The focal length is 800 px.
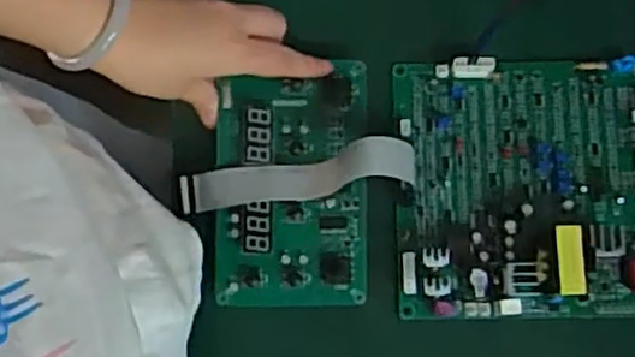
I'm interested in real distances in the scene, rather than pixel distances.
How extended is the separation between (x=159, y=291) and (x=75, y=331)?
0.501 feet

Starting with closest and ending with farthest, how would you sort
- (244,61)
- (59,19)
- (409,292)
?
(59,19), (244,61), (409,292)

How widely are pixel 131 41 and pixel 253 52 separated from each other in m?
0.073

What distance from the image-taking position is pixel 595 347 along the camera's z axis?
1.756 ft

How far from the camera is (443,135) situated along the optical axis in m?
0.559

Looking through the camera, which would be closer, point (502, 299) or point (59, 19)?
point (59, 19)

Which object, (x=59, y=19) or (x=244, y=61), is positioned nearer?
(x=59, y=19)

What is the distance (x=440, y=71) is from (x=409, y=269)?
14.1 centimetres

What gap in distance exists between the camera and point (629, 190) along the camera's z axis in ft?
1.782

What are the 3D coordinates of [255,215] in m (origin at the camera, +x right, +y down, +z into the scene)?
(-0.041, 0.024, 0.527)

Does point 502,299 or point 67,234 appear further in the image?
point 502,299

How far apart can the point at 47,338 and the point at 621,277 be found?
39.8cm

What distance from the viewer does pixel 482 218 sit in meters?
0.546

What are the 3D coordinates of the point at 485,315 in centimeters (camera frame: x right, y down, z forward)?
(11.2, 9.1, 53.3)

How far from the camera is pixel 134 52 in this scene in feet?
1.538

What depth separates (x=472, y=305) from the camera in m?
0.536

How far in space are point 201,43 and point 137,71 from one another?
4.1 cm

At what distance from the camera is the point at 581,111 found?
1.826ft

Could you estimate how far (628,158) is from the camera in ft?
1.798

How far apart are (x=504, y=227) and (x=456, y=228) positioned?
1.33 inches

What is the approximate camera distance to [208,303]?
0.539 metres

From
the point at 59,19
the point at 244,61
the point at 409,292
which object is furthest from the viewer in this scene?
the point at 409,292

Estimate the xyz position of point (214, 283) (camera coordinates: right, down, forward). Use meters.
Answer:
(-0.069, 0.070, 0.538)
